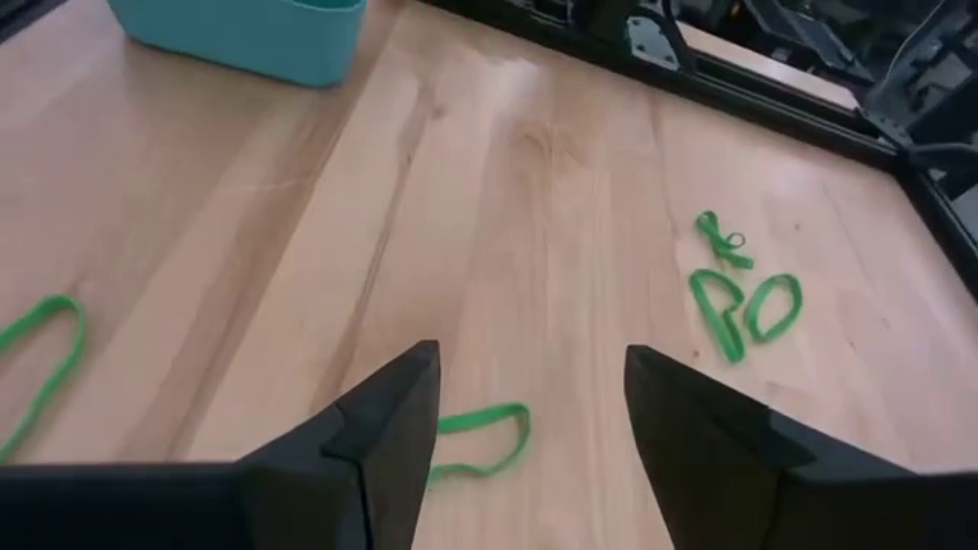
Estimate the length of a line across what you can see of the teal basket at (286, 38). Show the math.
Real span ~ 12.3 cm
Opposite edges: (147, 43), (355, 43)
Span in the image = 355 - 147 = 208 px
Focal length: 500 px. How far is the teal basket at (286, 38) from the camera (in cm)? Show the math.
Depth = focal length * real span / span in the image = 500 * 12.3 / 208 = 29.6 cm
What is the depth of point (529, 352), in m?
0.26
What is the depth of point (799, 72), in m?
0.66
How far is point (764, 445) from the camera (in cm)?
6.4
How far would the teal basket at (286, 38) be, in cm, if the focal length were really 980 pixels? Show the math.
Depth = focal length * real span / span in the image = 980 * 12.3 / 208 = 58.0 cm
